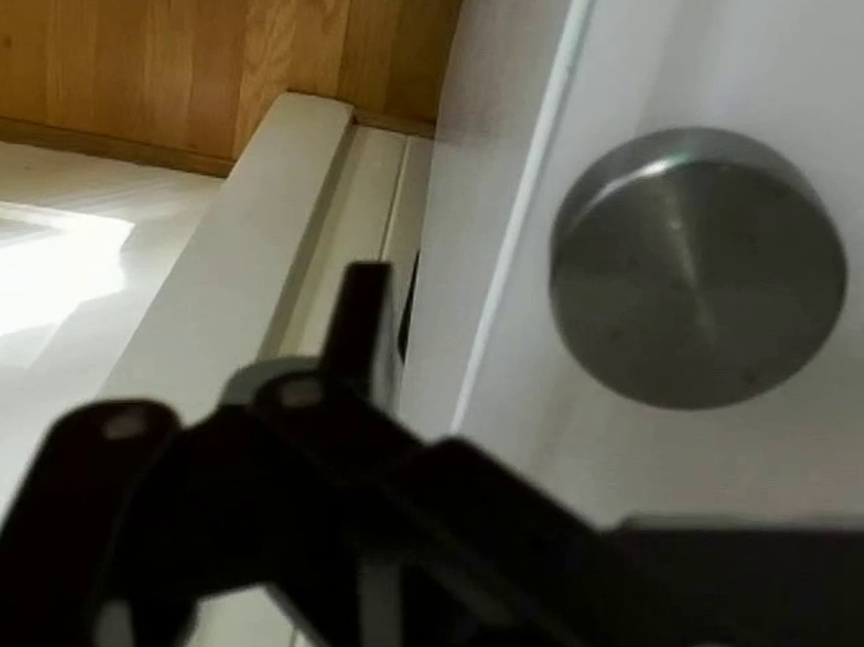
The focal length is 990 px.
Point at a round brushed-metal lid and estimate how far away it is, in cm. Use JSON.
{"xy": [698, 270], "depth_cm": 15.0}
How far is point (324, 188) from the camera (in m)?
0.961
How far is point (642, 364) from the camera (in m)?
0.157
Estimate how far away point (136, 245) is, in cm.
103.4
